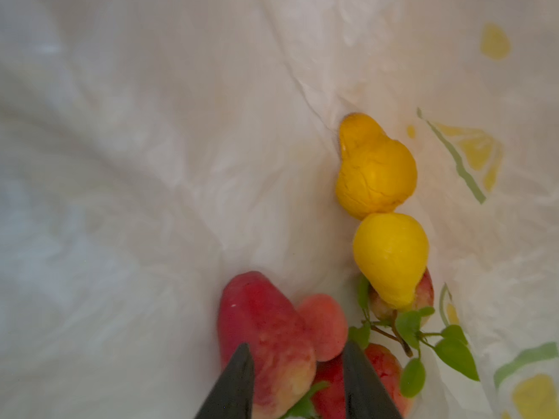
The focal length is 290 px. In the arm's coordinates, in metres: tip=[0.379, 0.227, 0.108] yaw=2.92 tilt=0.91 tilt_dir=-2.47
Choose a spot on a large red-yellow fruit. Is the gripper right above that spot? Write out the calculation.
Large red-yellow fruit: pixel (261, 334)
Going straight down, the gripper lands at: (194, 313)
Gap right in the picture ~ 0.018 m
Gap up in the picture ~ -0.005 m
Picture right, in the arm's axes = (cos(yaw), sin(yaw)) = (cos(2.92), sin(2.92)) = (-0.976, 0.220)
Picture up, in the arm's axes = (-sin(yaw), cos(yaw)) = (-0.220, -0.976)
Move = gap right * picture right + gap up * picture up = 0.018 * (-0.976, 0.220) + (-0.005) * (-0.220, -0.976) = (-0.016, 0.009) m
Target = tip + move = (0.379, 0.227) + (-0.016, 0.009) = (0.363, 0.236) m
Length of the move = sqrt((-0.016)**2 + 0.009**2) = 0.018 m
Lined up (within 0.02 m)? 0.018 < 0.02, so yes
